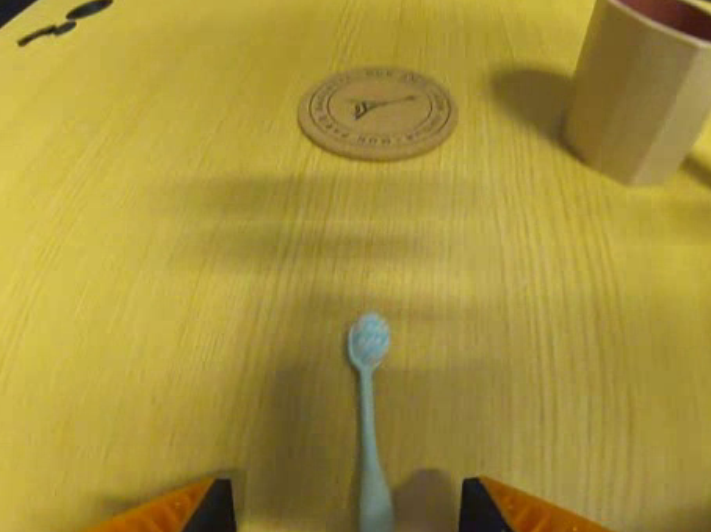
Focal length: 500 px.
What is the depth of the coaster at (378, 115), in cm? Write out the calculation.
Real span ≈ 9.1 cm
Edge pixels: (298, 115), (456, 115)
Apparent span = 456 − 298 = 158 px
Depth = focal length × real span / apparent span = 500 × 9.1 / 158 = 28.8 cm
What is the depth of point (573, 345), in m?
0.18
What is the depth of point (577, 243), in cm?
21.2
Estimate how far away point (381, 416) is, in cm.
17.3
